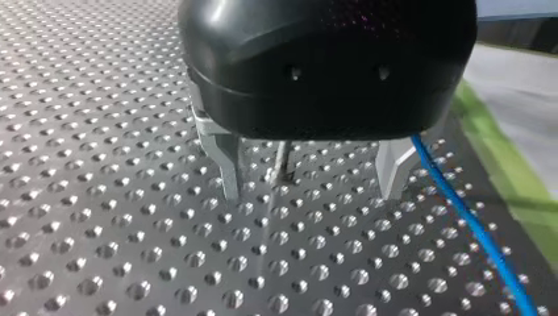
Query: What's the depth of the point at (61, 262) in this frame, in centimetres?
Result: 17.7 cm
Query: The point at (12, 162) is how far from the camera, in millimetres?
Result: 225 mm
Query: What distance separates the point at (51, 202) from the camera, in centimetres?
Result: 20.5 cm
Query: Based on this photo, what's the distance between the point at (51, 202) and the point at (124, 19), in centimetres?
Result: 32.0 cm
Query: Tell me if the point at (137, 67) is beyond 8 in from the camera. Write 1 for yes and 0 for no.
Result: 1
